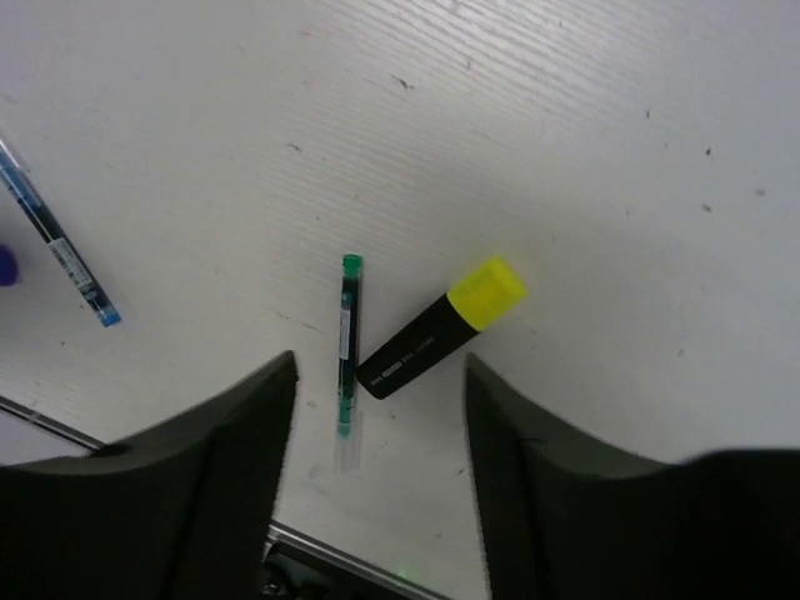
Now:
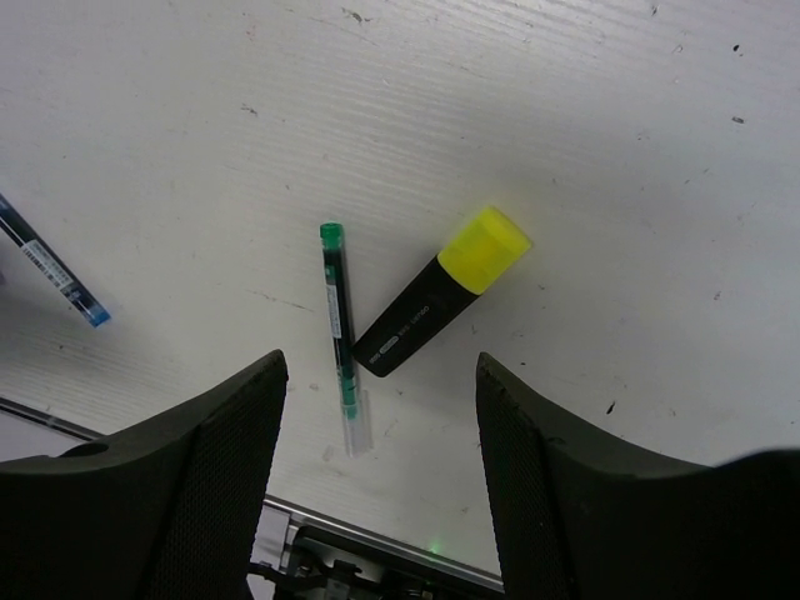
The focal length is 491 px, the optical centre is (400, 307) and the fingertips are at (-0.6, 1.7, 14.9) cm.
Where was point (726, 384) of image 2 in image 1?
[682, 432]
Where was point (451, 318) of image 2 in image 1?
[452, 350]
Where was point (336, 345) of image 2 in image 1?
[341, 366]
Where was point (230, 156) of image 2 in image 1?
[269, 185]
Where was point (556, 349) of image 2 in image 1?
[540, 387]
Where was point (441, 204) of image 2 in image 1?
[454, 249]
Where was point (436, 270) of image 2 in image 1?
[445, 306]
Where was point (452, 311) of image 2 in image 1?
[453, 344]
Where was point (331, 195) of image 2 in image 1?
[357, 230]
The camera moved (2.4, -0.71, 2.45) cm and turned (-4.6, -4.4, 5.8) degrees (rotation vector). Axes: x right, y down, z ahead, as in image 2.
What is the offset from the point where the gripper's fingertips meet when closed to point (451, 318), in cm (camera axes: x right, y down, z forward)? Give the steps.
Match in image 1: (452, 350)
Lens distortion: small
Corrected for the turn = (452, 350) rotated by (4.6, 4.4, -5.8) degrees = (492, 303)
Disparity in x = 492 - 451 = 41 px
Pixels from centre = 492 - 400 = 92 px
Depth = (focal length * move right - pixels from centre * move ahead) / disparity = (491 * 2.4 - 92 * 2.45) / 41 = (1178.4 - 225.4) / 41 = 953 / 41 = 23.2 cm
Right of the camera = (x - centre x) * depth / focal length = (451 - 400) * 23.2 / 491 = 2.4 cm
Down from the camera = (y - centre y) * depth / focal length = (318 - 307) * 23.2 / 491 = 0.5 cm
From the fingertips = (right, down, depth) - fingertips = (2.4, 0.5, 23.2) - (-0.6, 1.7, 14.9) = (3.0, -1.2, 8.3) cm
Between the fingers? no
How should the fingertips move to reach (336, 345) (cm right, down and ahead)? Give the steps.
Match in image 1: (341, 366)
Lens distortion: small
Corrected for the turn = (341, 366) rotated by (4.6, 4.4, -5.8) degrees = (383, 330)
Disparity in x = 383 - 336 = 47 px
Pixels from centre = 383 - 400 = -17 px
Depth = (focal length * move right - pixels from centre * move ahead) / disparity = (491 * 2.4 - (-17) * 2.45) / 47 = (1178.4 - (-41.65)) / 47 = 1220.05 / 47 = 26.0 cm
Right of the camera = (x - centre x) * depth / focal length = (336 - 400) * 26.0 / 491 = -3.4 cm
Down from the camera = (y - centre y) * depth / focal length = (345 - 307) * 26.0 / 491 = 2.0 cm
From the fingertips = (right, down, depth) - fingertips = (-3.4, 2.0, 26.0) - (-0.6, 1.7, 14.9) = (-2.8, 0.3, 11.1) cm
Between the fingers? no
